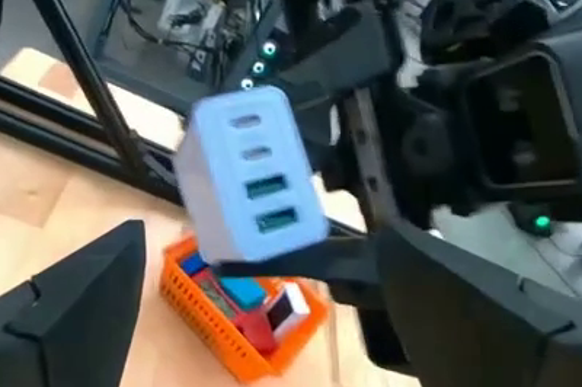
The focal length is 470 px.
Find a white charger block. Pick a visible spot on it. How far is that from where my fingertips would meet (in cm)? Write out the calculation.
Where the fingertips would meet: pixel (267, 239), depth ≈ 10.9 cm
White charger block: pixel (250, 201), depth ≈ 12.6 cm
Ahead = object depth - fingertip depth = 12.6 - 10.9 = 1.7 cm
Right of the fingertips ≈ -0.3 cm
Down from the fingertips ≈ -0.7 cm
Distance = √(ahead² + right² + down²) = √(1.7² + (-0.3)² + (-0.7)²) = 1.9 cm
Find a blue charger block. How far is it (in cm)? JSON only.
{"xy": [245, 291], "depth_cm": 47.7}
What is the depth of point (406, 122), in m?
0.193
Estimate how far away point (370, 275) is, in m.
0.168
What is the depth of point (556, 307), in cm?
6.5
